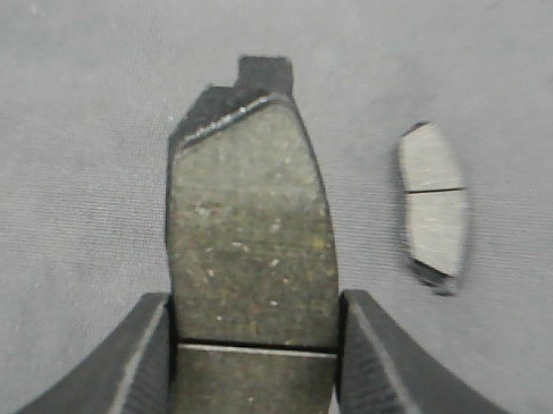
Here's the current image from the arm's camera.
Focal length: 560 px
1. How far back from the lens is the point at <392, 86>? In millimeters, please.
The depth is 402 millimeters.
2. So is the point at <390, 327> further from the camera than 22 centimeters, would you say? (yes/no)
No
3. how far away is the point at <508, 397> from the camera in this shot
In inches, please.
Depth: 12.2 inches.
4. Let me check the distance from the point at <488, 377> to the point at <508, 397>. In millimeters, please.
Best guess: 13 millimeters.
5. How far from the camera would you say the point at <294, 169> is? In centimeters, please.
Its depth is about 11.0 centimeters.
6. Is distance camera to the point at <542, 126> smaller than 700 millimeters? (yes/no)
Yes
